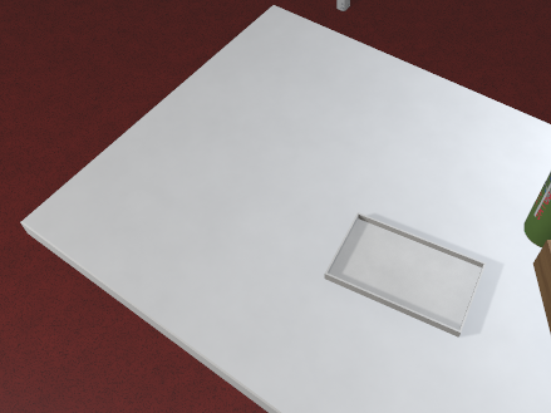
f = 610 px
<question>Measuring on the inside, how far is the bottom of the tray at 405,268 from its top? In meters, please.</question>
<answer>roughly 0.010 meters</answer>
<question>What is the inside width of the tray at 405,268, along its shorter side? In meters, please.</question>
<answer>roughly 0.093 meters</answer>
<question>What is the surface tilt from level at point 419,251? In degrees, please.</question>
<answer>roughly 1°</answer>
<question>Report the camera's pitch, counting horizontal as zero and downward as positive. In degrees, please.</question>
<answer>roughly 55°</answer>
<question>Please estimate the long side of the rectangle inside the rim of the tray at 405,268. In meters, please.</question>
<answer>roughly 0.159 meters</answer>
